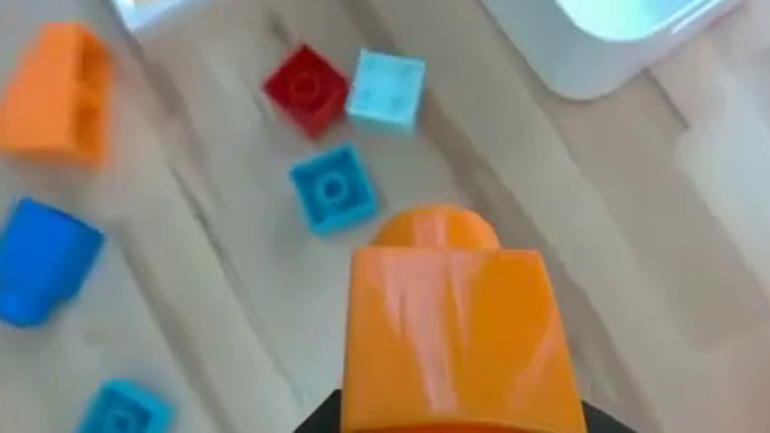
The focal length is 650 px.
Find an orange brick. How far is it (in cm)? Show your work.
Pixel: (46, 118)
Edge pixels: (36, 156), (54, 25)
Size in pixels = sqrt((54 - 36)^2 + (156 - 25)^2) = 132 px
True size: about 6.4 cm
Depth = focal length * true size / size in pixels = 650 * 6.4 / 132 = 31.5 cm
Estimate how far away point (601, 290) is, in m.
0.313
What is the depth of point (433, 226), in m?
0.115
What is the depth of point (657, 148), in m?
0.316
